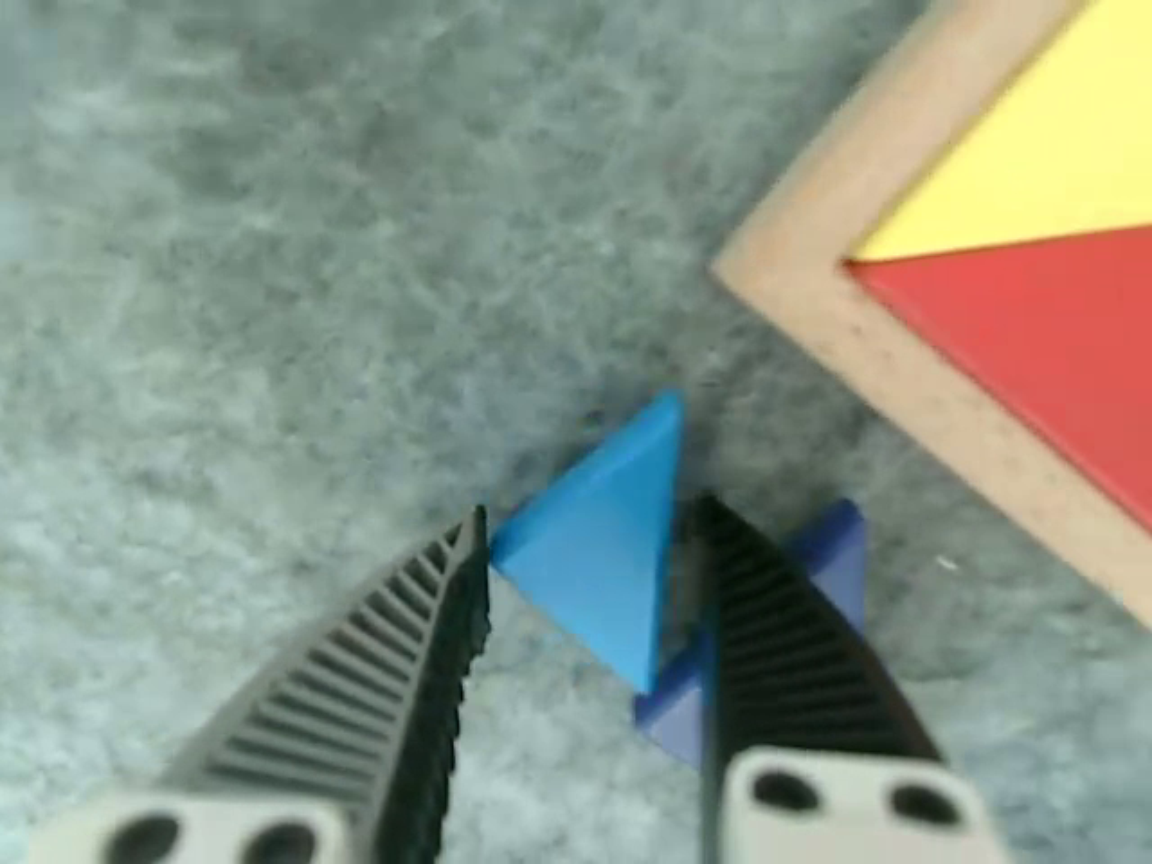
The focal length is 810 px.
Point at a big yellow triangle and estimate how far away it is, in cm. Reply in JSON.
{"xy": [1053, 162], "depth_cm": 8.7}
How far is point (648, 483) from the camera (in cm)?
10.4
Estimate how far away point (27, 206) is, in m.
0.097
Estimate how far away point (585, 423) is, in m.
0.110
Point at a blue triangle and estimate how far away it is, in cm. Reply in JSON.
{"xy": [582, 549], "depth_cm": 10.8}
